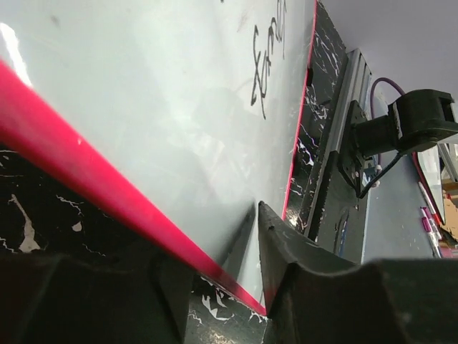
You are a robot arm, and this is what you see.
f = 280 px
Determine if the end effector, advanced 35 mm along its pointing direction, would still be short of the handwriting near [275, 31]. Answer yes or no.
Yes.

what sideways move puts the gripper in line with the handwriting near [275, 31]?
Right by 27 mm.

